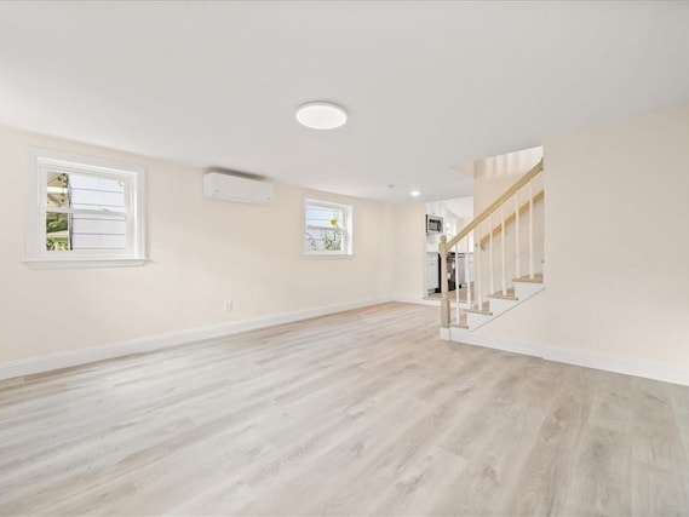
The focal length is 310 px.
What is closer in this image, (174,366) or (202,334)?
(174,366)

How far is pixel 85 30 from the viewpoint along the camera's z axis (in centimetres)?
148

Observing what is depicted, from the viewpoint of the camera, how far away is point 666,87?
208 centimetres

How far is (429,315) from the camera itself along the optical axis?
520cm

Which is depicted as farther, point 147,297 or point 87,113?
point 147,297

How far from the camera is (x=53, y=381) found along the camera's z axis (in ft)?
8.15

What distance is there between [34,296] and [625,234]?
508 cm

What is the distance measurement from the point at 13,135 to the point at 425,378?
13.3ft

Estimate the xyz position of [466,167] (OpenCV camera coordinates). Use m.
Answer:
(1.57, -1.17, 4.04)

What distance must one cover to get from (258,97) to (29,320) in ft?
9.10

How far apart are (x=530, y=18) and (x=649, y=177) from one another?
1.93 meters

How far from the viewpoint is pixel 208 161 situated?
3.54 m

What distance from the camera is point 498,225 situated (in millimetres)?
3823

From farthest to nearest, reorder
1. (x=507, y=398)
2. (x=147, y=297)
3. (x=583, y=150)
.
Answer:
1. (x=147, y=297)
2. (x=583, y=150)
3. (x=507, y=398)

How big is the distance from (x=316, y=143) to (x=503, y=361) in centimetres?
274

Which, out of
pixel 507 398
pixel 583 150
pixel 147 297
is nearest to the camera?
pixel 507 398

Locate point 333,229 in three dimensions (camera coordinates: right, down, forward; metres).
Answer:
(-0.21, -0.54, 5.69)

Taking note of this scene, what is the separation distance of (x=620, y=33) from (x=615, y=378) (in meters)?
2.42

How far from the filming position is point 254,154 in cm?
332

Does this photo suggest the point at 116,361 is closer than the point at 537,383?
No

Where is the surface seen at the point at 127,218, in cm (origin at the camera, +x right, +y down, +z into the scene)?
(-233, -43, 327)

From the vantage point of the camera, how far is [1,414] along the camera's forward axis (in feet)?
6.48

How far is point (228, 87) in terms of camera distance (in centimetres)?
200
